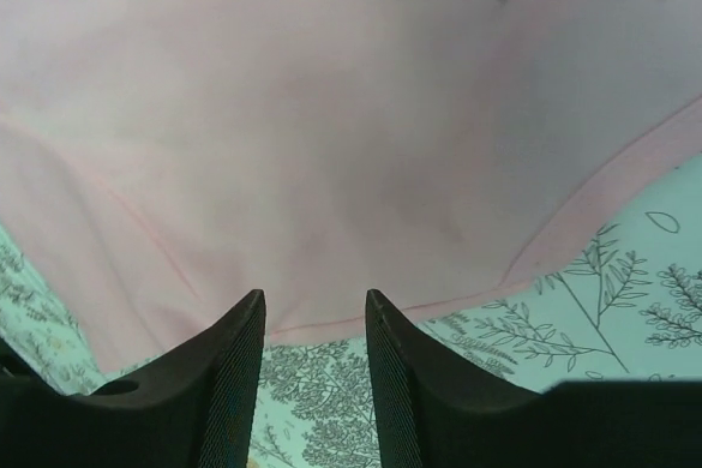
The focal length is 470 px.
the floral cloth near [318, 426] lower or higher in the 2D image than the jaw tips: Lower.
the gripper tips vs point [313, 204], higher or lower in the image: Lower.
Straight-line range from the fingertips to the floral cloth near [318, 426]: 0.137 metres.
